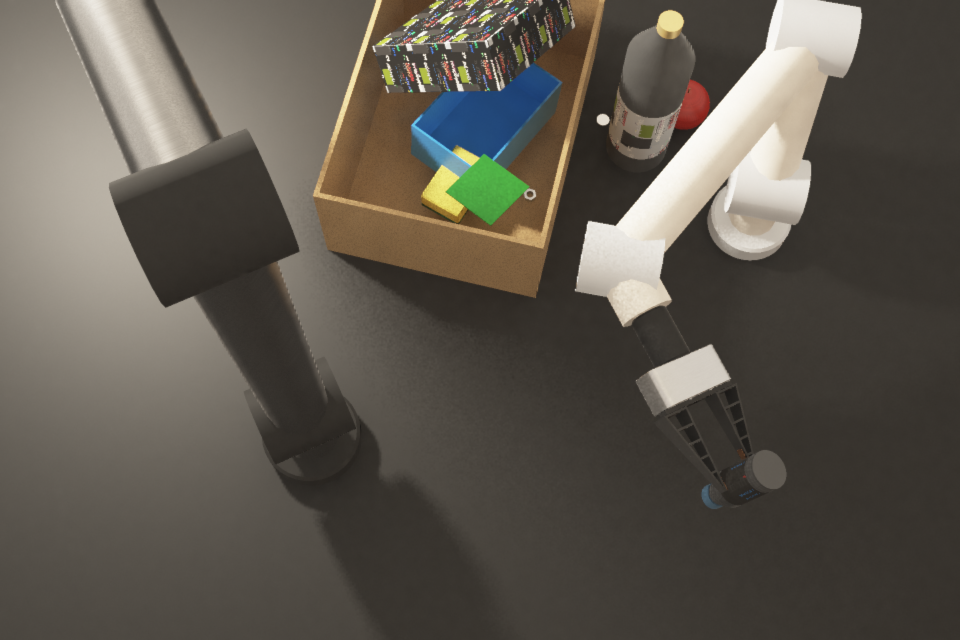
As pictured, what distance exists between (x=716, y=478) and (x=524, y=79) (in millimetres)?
657

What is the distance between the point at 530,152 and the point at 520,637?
68.2cm

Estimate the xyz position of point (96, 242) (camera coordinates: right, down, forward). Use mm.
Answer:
(-539, -109, 1652)

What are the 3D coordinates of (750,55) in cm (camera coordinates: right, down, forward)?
(40.7, -39.8, 177.0)

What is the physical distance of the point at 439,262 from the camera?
62.84 inches

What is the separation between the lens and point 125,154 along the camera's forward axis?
2.864ft

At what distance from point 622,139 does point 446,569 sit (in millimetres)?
632

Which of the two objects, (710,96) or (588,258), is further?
(710,96)

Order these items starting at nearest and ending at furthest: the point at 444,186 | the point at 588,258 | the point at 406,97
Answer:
1. the point at 588,258
2. the point at 444,186
3. the point at 406,97

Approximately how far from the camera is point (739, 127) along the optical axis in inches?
55.03

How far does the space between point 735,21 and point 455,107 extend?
459 mm

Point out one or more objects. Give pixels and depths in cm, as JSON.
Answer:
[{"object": "bin", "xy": [485, 121], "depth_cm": 169.2}, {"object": "bottle", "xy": [650, 94], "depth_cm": 150.2}]

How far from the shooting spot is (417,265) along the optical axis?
1.626 m

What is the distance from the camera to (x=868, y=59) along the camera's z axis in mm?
1770

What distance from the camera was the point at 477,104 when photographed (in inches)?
66.98

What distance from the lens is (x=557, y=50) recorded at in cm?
176.2

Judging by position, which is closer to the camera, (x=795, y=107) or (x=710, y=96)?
(x=795, y=107)

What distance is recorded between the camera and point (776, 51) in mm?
1410
